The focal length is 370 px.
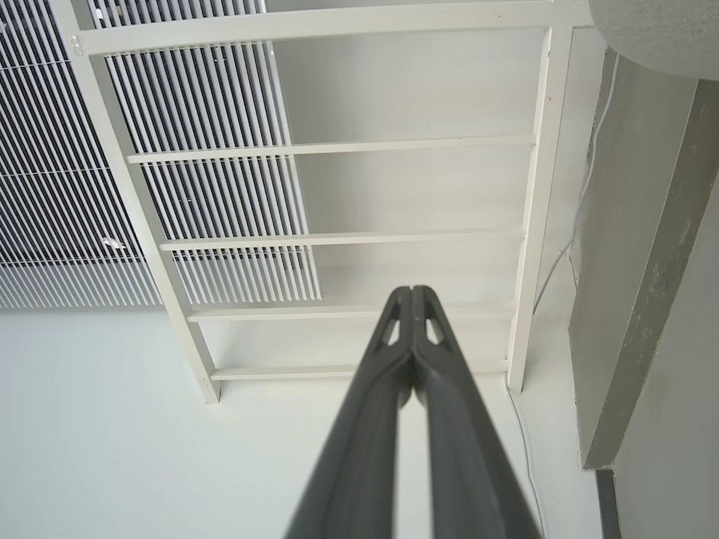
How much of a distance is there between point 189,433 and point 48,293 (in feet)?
2.191

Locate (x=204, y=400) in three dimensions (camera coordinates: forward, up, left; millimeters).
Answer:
(1100, -376, 440)

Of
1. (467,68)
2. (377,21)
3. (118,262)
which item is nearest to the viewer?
(377,21)

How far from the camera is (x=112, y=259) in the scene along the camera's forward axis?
1.139 meters

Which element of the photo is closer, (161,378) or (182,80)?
(182,80)

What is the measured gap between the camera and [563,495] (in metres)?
0.869

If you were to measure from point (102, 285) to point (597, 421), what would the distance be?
1.440 m

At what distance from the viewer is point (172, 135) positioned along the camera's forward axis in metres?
0.794

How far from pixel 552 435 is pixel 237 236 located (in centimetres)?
94.0

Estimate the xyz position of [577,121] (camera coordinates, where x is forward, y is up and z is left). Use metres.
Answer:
(0.814, 0.355, -0.520)

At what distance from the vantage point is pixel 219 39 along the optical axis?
2.142 ft

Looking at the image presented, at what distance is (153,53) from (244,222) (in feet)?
1.186

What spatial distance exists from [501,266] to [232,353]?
2.679ft

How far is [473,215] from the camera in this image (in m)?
0.994

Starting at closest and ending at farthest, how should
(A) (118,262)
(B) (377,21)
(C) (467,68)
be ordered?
(B) (377,21) → (C) (467,68) → (A) (118,262)

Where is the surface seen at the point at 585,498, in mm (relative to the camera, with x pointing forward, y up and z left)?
(860, -584, -571)

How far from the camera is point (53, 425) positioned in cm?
114.7

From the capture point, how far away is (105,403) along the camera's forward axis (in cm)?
114.6

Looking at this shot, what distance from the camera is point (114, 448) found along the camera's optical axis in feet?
3.591

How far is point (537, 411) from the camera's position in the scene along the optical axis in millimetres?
929

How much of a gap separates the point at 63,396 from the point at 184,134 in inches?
36.69

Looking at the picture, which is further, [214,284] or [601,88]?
[214,284]
